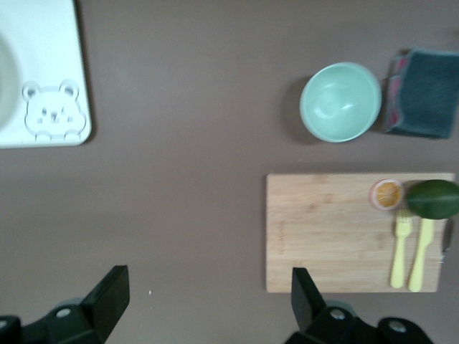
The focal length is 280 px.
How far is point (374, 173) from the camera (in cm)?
50.2
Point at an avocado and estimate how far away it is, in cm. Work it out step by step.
Position in the image: (434, 198)
Edge pixels: (431, 180), (431, 218)
Size in the image = 218 - 180 = 38 px
Real size ≈ 6.4 cm
Distance = focal length * real size / size in the image = 280 * 6.4 / 38 = 47.2 cm
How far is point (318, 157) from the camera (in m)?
0.504
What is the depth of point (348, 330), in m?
0.095
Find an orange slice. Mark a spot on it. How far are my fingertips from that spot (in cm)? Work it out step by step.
Where the fingertips would meet: at (213, 274), depth ≈ 16.4 cm
Orange slice: at (387, 194), depth ≈ 49.5 cm
Ahead = object depth - fingertip depth = 49.5 - 16.4 = 33.1 cm
Right of the fingertips ≈ 29.2 cm
Down from the fingertips ≈ -2.1 cm
Total distance = sqrt(ahead^2 + right^2 + down^2) = sqrt(33.1^2 + 29.2^2 + (-2.1)^2) = 44.2 cm
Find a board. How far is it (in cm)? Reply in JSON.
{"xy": [330, 230], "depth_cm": 51.7}
